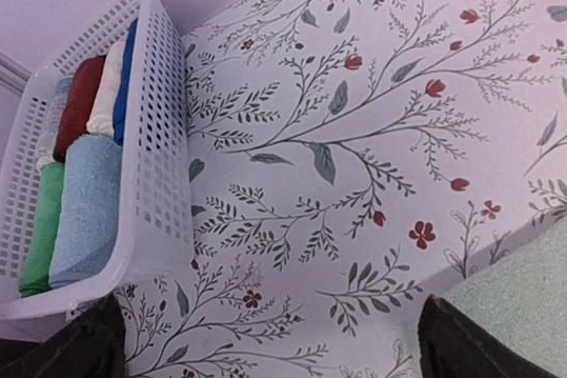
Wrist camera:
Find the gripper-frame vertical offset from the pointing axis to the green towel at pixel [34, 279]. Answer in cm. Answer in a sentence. In the end effector's frame, the vertical correction needed to align with the green towel at pixel [34, 279] is 14.7 centimeters down.
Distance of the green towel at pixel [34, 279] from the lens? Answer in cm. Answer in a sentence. The z-distance from the camera to the green towel at pixel [34, 279] is 27.0 centimeters.
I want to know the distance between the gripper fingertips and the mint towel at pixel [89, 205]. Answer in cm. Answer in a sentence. Measured at the fingertips, my distance to the mint towel at pixel [89, 205] is 26.1 centimeters.
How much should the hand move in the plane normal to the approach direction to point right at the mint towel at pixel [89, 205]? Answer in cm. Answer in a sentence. The alignment correction needed for the mint towel at pixel [89, 205] in the gripper's own frame is 16.6 centimeters left and 9.4 centimeters down.
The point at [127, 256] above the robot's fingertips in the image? Yes.
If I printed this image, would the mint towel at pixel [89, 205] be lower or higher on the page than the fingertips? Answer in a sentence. The mint towel at pixel [89, 205] is higher in the image.
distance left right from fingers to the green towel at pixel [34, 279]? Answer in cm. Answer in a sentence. To be in line with the green towel at pixel [34, 279], the fingertips should slide 22.4 centimeters left.
